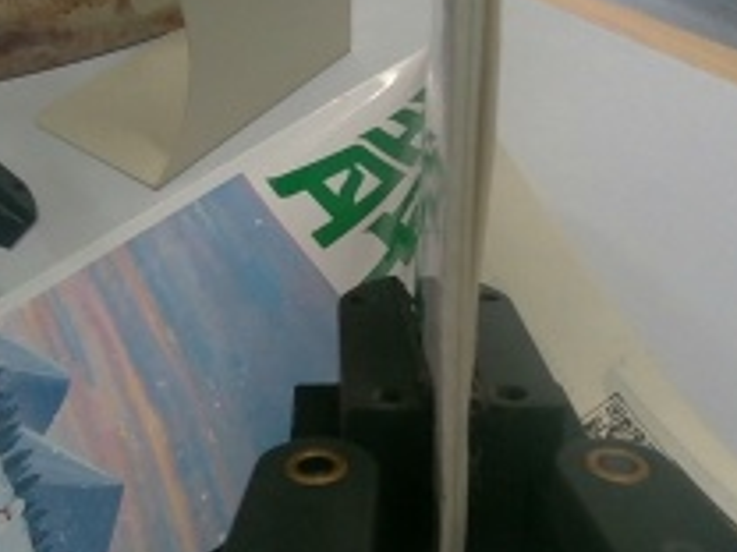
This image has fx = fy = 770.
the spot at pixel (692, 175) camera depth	13.1 inches
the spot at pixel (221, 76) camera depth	12.5 inches
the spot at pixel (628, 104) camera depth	14.6 inches
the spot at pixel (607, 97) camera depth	14.7 inches
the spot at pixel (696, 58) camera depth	17.0 inches
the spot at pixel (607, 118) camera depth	14.2 inches
